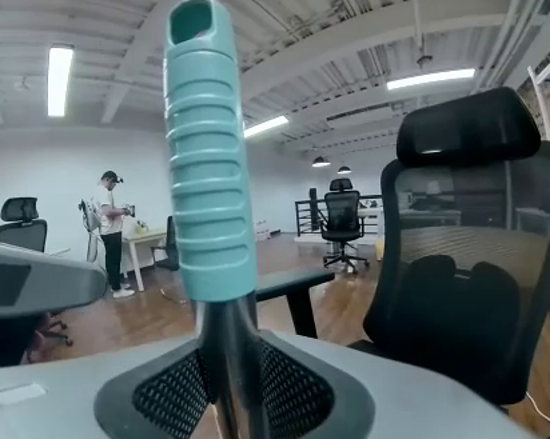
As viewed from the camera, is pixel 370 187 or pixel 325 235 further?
pixel 370 187

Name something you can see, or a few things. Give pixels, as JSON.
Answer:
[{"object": "grip", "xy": [204, 164]}]

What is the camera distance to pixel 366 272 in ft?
7.987

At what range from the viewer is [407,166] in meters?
0.512

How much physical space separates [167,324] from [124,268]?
191.2cm

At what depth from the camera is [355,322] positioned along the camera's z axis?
4.718ft

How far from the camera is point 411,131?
46.3 cm

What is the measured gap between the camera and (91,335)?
1.146 m

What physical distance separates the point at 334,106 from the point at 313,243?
2863 millimetres

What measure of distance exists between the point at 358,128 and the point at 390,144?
96.9cm

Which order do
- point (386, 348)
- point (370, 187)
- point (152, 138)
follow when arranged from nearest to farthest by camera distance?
1. point (386, 348)
2. point (152, 138)
3. point (370, 187)

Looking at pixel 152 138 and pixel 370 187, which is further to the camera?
pixel 370 187

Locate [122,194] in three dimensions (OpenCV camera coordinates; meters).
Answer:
(-2.384, -0.445, 2.629)

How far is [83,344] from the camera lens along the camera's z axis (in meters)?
1.003

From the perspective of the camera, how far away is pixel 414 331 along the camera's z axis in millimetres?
426

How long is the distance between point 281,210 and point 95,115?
4.997 meters

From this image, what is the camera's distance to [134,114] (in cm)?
276.3

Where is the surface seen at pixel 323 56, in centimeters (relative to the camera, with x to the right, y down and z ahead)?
(60.6, -184.2, 198.5)
